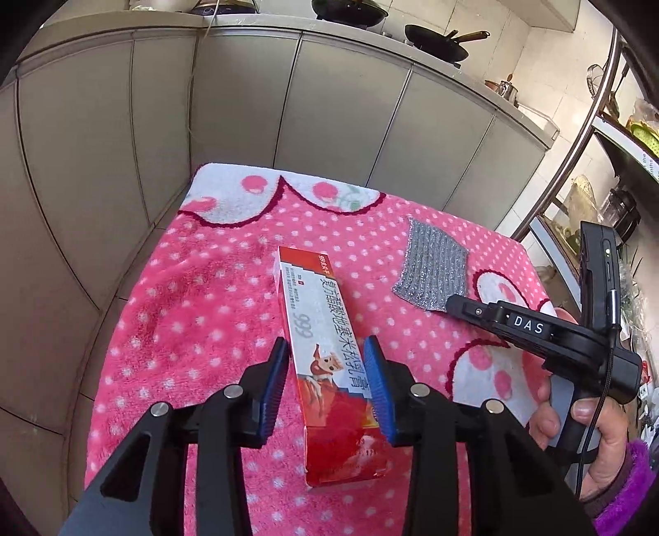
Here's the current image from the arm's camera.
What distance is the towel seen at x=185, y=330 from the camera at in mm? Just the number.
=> 150
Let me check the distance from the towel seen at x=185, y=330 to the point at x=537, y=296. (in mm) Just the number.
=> 438
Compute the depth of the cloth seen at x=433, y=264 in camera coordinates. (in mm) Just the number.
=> 255
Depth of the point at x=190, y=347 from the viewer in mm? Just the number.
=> 145
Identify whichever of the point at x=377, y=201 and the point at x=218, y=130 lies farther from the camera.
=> point at x=218, y=130
